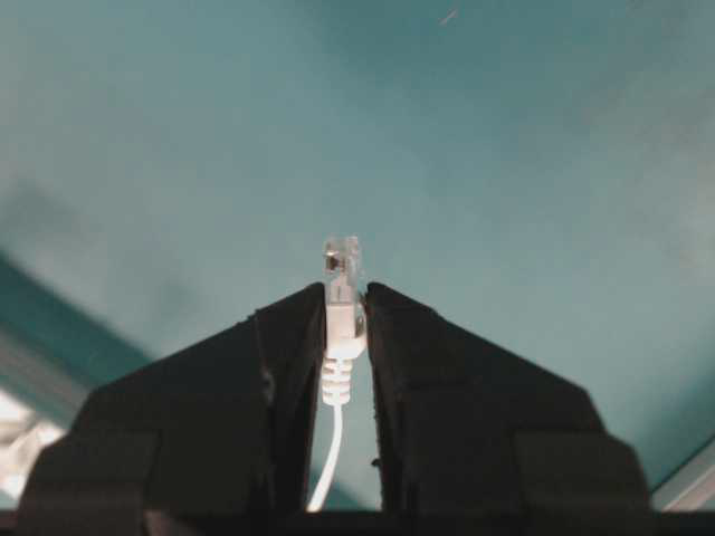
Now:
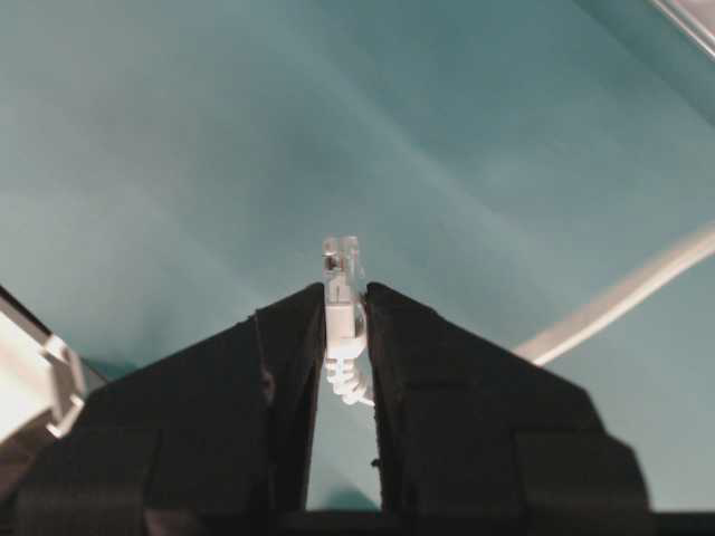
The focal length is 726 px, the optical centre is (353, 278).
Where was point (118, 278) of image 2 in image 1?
out of view
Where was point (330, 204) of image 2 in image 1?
out of view
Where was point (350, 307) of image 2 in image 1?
moved
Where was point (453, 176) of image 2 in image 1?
out of view
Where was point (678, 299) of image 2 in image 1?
out of view
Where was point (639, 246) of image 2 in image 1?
out of view
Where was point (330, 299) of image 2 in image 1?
moved
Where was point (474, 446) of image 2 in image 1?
on the gripper
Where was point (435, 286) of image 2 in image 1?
out of view
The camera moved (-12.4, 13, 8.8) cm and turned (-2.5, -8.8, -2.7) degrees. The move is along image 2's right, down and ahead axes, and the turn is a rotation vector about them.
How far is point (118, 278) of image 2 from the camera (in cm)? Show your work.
In image 1: out of view, so can't triangulate
Depth ~ 24.9 cm
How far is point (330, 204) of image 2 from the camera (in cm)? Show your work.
In image 1: out of view, so can't triangulate
Depth ~ 22.4 cm
